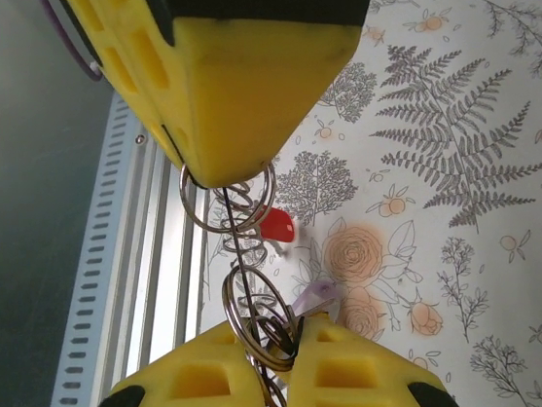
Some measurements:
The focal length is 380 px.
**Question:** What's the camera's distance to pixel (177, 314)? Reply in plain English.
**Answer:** The range from the camera to pixel (177, 314) is 28.6 centimetres.

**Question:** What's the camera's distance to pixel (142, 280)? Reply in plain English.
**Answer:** The range from the camera to pixel (142, 280) is 31.0 centimetres.

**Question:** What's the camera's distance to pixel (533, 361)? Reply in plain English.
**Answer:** The range from the camera to pixel (533, 361) is 19.6 centimetres.

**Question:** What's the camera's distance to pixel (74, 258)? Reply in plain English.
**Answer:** The range from the camera to pixel (74, 258) is 34.7 centimetres.

